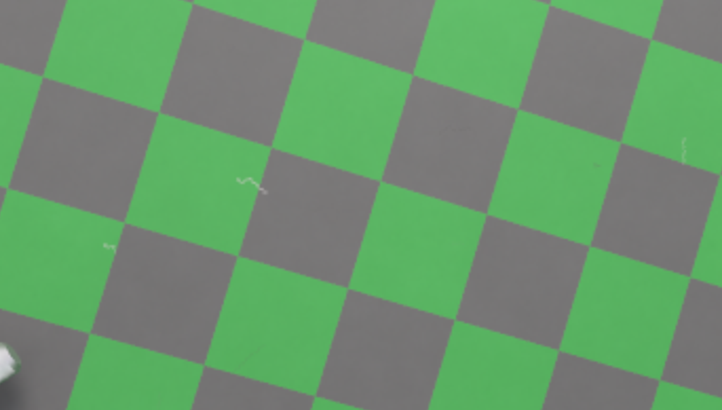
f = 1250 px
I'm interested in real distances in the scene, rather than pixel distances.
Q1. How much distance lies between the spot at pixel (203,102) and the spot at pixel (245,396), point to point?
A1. approximately 5.5 cm

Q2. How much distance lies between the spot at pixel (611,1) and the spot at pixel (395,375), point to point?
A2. approximately 8.3 cm

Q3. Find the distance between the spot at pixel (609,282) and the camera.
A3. approximately 23.8 cm

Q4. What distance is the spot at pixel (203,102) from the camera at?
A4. approximately 23.8 cm

